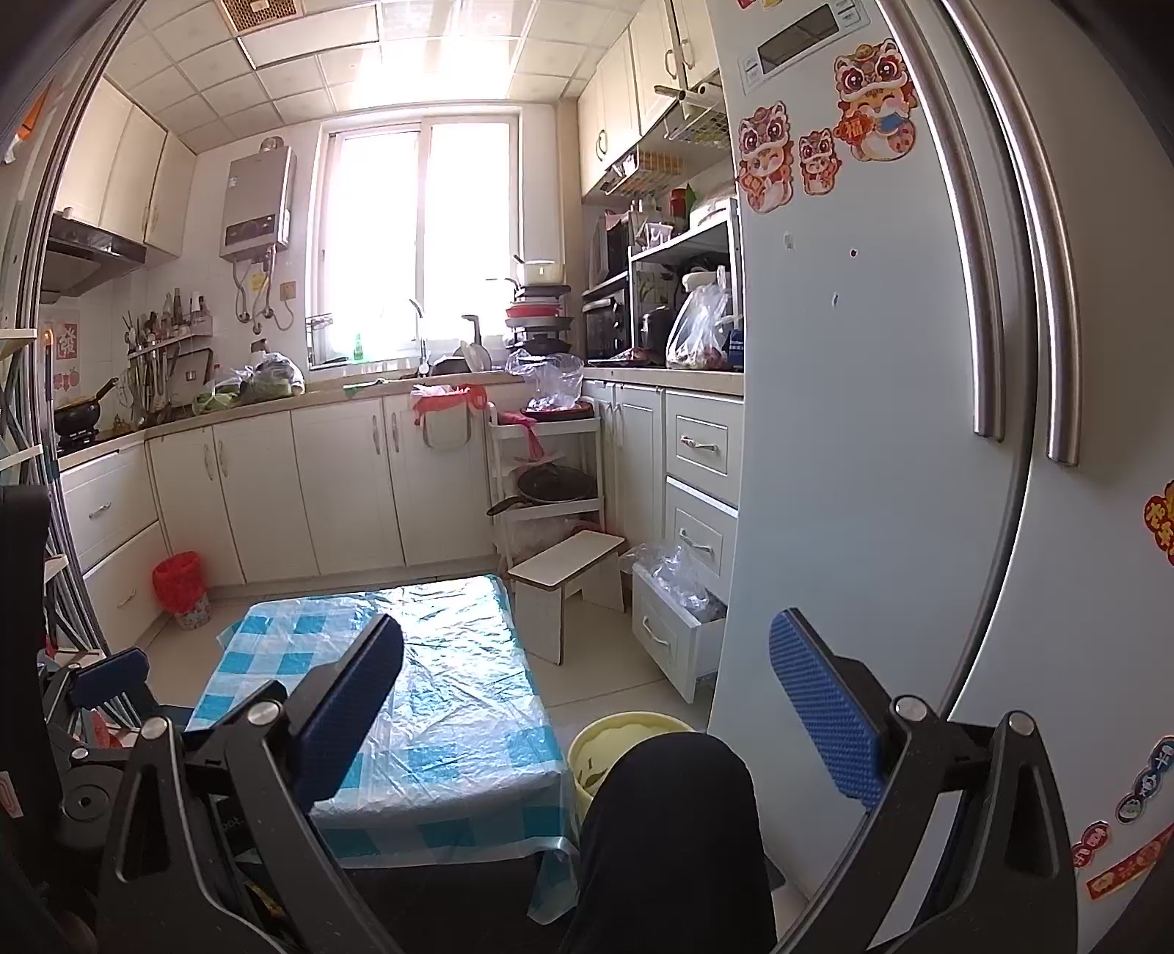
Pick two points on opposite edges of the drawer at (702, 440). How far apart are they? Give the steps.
True size ≈ 20.4 cm
Endpoints: (700, 488), (705, 395)
Size in pixels = √((705 − 700)² + (488 − 395)²) = 93 px
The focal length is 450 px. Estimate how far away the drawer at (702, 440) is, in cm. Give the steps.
Depth = focal length × true size / size in pixels = 450 × 20.4 / 93 = 98.7 cm
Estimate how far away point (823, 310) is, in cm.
40.3
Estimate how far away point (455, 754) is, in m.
0.41
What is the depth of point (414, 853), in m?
0.34
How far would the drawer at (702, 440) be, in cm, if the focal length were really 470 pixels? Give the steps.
Depth = focal length × true size / size in pixels = 470 × 20.4 / 93 = 103.1 cm
